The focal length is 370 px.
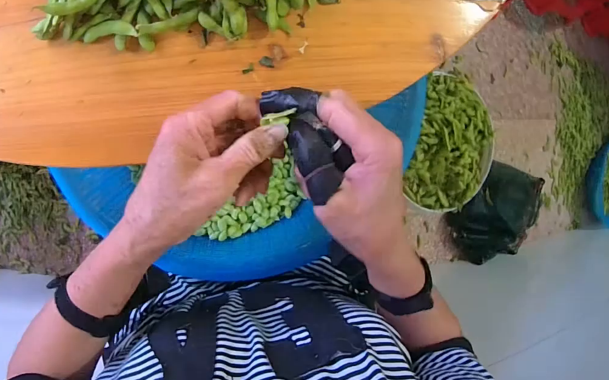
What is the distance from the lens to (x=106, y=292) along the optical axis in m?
0.239

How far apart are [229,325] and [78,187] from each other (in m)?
0.210

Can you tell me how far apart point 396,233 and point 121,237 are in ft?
0.618

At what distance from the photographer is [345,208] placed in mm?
233

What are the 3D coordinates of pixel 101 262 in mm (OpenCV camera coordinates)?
(-138, 55, 230)

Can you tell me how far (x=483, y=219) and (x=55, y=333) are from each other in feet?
4.262

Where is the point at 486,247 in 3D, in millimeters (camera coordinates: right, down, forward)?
(688, 233, 1267)

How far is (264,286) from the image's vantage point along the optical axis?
1.228ft

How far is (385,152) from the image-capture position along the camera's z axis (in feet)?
0.774

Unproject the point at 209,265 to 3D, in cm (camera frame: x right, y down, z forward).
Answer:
(-10.0, 8.4, 39.2)

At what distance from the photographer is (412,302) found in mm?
311

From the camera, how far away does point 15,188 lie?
35.03 inches

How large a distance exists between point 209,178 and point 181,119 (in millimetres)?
42

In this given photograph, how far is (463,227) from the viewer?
1.242 m

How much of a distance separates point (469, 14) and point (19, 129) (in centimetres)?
44.3

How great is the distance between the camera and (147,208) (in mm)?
219

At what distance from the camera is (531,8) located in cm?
124.8
